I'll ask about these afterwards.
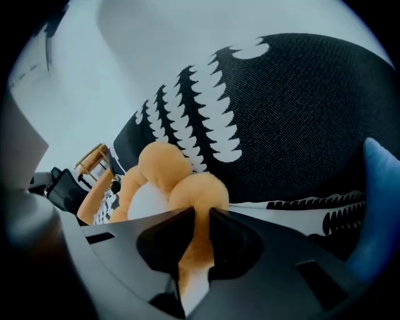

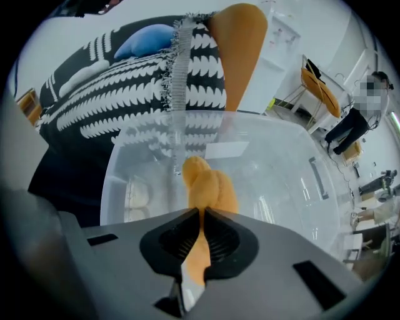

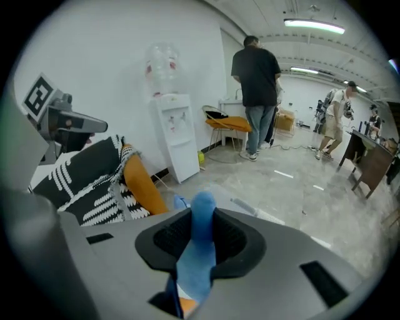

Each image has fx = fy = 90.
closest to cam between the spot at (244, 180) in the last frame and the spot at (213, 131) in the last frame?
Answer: Pretty sure it's the spot at (244, 180) in the last frame.
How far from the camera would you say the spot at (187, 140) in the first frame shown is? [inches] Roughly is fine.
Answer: Its depth is about 7 inches.
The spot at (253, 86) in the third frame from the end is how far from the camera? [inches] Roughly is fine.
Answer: Somewhere near 3 inches.
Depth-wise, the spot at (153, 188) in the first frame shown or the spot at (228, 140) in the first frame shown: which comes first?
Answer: The spot at (228, 140) in the first frame shown sits closer.
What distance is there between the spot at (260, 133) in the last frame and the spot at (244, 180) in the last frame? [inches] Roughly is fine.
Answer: About 30 inches, straight-line.
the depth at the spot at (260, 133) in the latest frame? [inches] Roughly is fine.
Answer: Estimated at 49 inches.
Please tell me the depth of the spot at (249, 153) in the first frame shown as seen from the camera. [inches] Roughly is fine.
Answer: The camera is 5 inches from the spot at (249, 153) in the first frame shown.
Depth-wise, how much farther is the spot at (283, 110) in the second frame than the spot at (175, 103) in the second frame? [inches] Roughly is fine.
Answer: Looks like 32 inches.
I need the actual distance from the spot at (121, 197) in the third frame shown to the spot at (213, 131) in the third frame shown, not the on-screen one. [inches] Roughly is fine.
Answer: approx 61 inches
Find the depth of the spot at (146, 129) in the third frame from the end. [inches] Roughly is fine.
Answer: 8 inches from the camera.
